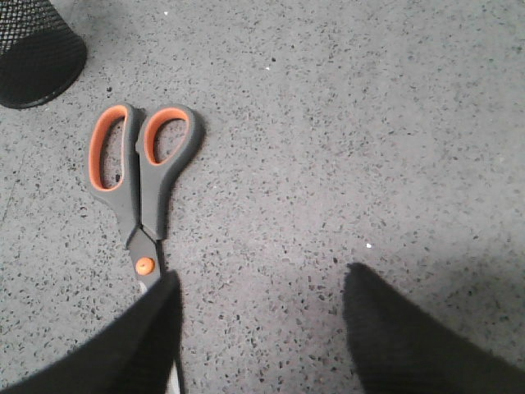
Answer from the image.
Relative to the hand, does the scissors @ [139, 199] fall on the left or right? left
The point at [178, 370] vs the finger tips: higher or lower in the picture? lower
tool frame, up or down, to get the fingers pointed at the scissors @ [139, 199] down
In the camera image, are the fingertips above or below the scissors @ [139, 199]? below
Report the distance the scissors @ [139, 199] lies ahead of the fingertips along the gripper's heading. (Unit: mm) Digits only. 133
